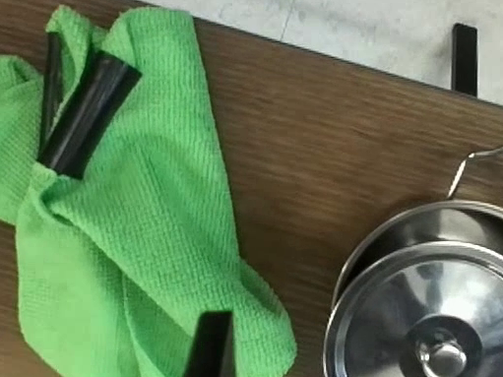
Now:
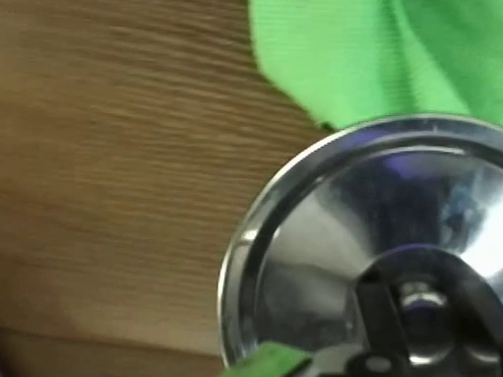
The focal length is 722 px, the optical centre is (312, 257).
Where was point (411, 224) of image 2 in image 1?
out of view
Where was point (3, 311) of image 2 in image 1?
out of view
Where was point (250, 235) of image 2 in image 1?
out of view
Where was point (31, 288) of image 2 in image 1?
out of view
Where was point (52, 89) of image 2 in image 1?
out of view
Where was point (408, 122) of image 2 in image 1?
out of view
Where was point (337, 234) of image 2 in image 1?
out of view
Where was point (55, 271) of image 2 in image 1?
out of view
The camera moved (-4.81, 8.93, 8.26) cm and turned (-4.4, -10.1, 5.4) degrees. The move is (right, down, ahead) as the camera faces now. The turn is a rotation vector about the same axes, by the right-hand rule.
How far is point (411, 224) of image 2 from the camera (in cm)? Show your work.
In image 1: out of view, so can't triangulate
Estimated depth ≈ 17.9 cm
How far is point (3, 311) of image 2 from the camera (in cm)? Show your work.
In image 1: out of view, so can't triangulate
Estimated depth ≈ 32.8 cm
